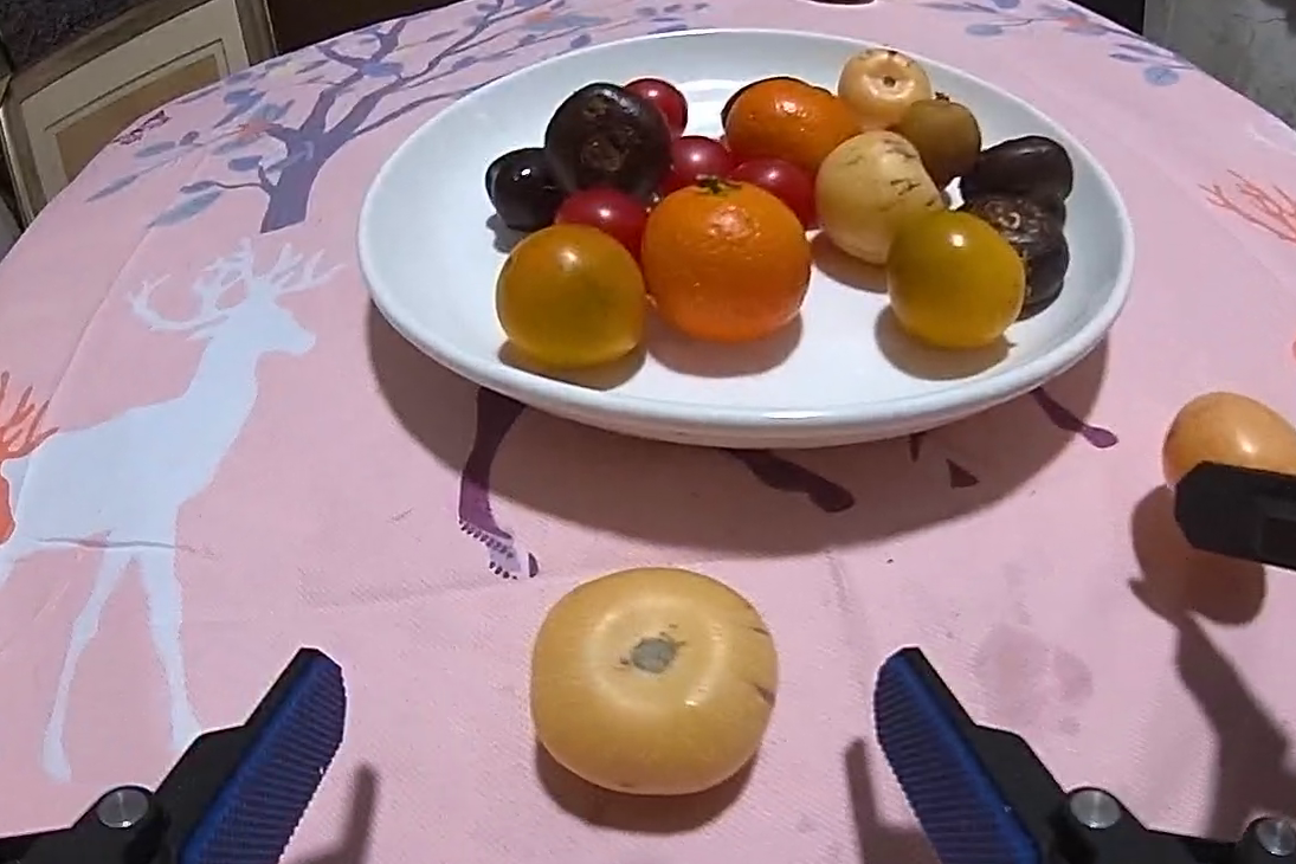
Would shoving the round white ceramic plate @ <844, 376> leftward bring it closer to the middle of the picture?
yes
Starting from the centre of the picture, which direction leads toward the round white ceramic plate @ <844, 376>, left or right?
right
